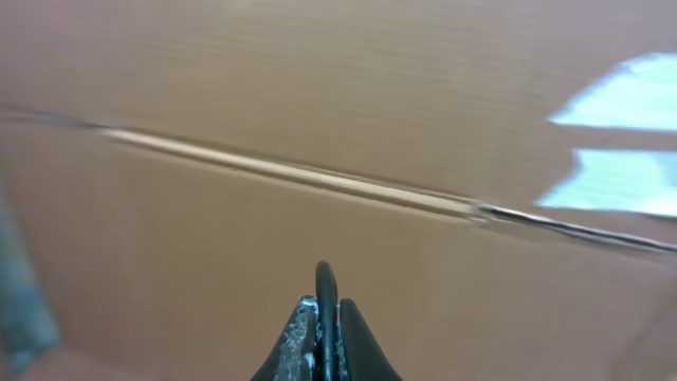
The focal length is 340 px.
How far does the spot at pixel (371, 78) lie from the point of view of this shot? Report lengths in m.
0.272 metres
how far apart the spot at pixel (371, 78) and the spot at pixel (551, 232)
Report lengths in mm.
200 millimetres
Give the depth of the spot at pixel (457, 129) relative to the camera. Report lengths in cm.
27.2 centimetres
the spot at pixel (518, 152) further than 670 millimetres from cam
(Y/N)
N
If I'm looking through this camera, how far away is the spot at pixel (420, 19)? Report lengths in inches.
9.6 inches
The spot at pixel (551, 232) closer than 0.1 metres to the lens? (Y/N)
N
